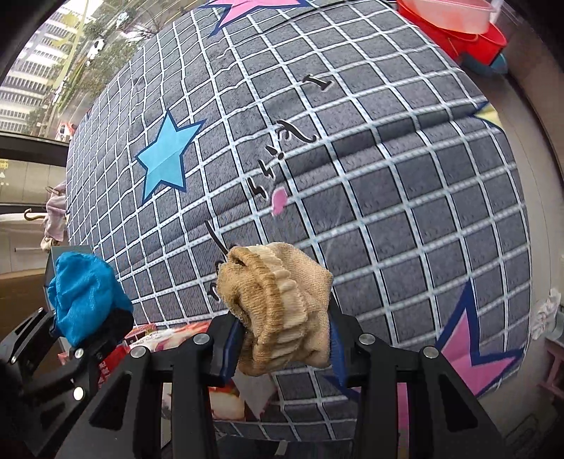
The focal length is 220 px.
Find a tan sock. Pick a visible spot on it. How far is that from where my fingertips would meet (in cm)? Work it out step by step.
Where the fingertips would meet: at (286, 301), depth ~ 12.9 cm
Tan sock: at (279, 310), depth ~ 8.0 cm
Ahead = object depth - fingertip depth = 8.0 - 12.9 = -4.9 cm
Right of the fingertips ~ -0.3 cm
Down from the fingertips ~ -1.0 cm
Straight-line distance = sqrt(ahead**2 + right**2 + down**2) = sqrt((-4.9)**2 + (-0.3)**2 + (-1.0)**2) = 5.0 cm
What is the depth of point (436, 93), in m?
0.13
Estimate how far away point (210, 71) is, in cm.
20.6
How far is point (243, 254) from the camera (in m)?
0.10
